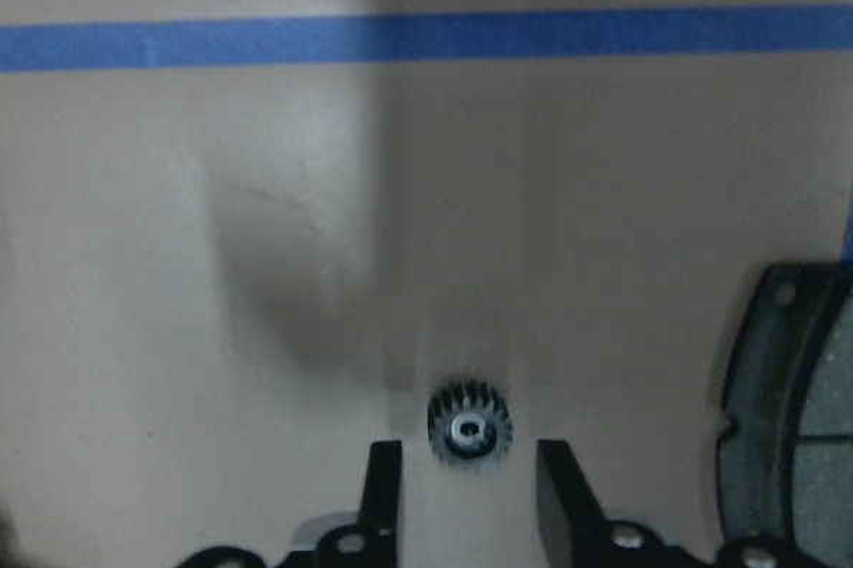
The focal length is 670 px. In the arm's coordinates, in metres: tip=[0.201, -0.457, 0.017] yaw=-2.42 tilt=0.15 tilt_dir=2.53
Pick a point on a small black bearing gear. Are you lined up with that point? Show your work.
Small black bearing gear: pixel (469, 425)
Going straight down, the gripper lands at: (460, 431)
Gap right in the picture ≈ 0.003 m
Gap up in the picture ≈ 0.000 m
Picture right, in the arm's axes = (cos(yaw), sin(yaw)) = (cos(-2.42), sin(-2.42)) = (-0.751, -0.661)
Picture up, in the arm's axes = (-sin(yaw), cos(yaw)) = (0.661, -0.751)
Move = gap right · picture right + gap up · picture up = 0.003 · (-0.751, -0.661) + 0.000 · (0.661, -0.751) = (-0.002, -0.002) m
Goal = tip + move = (0.201, -0.457) + (-0.002, -0.002) = (0.199, -0.459) m
Length of the move = √((-0.002)² + (-0.002)²) = 0.003 m
Lined up (within 0.02 m)? 0.003 < 0.02, so yes
